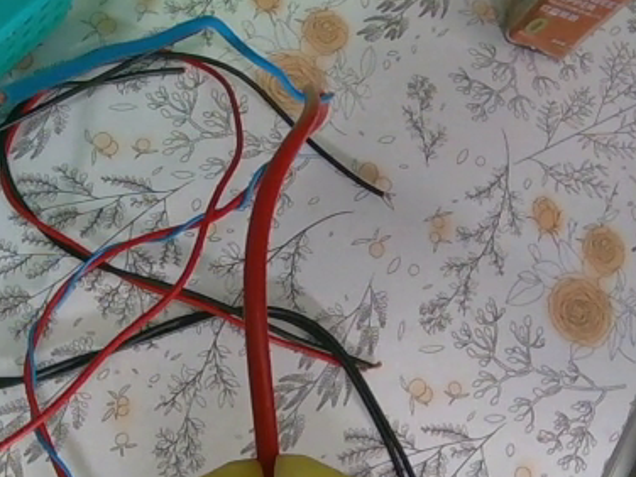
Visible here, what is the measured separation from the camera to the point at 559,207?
1.284 feet

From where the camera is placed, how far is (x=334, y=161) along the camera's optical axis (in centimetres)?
36.0

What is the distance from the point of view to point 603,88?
425 mm

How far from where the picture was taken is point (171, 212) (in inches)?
12.88

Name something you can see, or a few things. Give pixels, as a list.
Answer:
- red cable (257, 320)

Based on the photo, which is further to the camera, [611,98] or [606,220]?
[611,98]

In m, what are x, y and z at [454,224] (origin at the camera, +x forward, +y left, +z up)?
(0.369, -0.074, 0.008)

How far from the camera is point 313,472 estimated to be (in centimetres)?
8.5

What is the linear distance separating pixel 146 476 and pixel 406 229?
7.18 inches

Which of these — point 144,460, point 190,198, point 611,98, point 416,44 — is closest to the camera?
point 144,460

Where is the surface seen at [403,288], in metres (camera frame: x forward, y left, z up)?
(0.350, -0.044, -0.026)

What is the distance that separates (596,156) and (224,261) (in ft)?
0.77

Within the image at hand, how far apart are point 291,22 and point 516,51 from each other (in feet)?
0.46

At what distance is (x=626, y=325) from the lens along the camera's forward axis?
38.2cm

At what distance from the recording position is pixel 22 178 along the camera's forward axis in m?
0.31

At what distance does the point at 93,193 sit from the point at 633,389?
30.6 centimetres

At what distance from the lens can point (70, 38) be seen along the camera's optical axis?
0.34 metres
